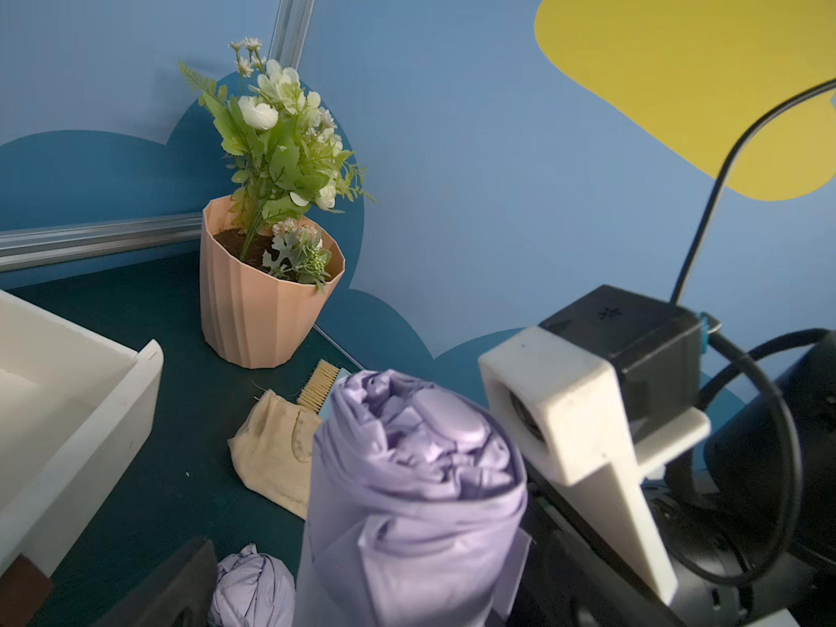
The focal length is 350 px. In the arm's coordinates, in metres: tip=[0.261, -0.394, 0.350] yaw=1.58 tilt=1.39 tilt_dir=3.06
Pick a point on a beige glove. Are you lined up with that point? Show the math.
Beige glove: at (276, 451)
Where the gripper would land, going straight down: (382, 539)
Error right in the picture: about 0.006 m, ignoring height (the point only appears left of the landing spot because of the viewpoint)
Error up in the picture: about 0.236 m
Picture right, in the arm's axes = (cos(yaw), sin(yaw)) = (cos(1.58), sin(1.58)) = (-0.009, 1.000)
Picture up, in the arm's axes = (-sin(yaw), cos(yaw)) = (-1.000, -0.009)
Move = error right * picture right + error up * picture up = 0.006 * (-0.009, 1.000) + 0.236 * (-1.000, -0.009) = (-0.236, 0.004) m
Target = tip + move = (0.261, -0.394) + (-0.236, 0.004) = (0.025, -0.390) m
Length of the move = sqrt((-0.236)^2 + 0.004^2) = 0.236 m
Lined up (within 0.02 m)? 0.236 >= 0.02, so no
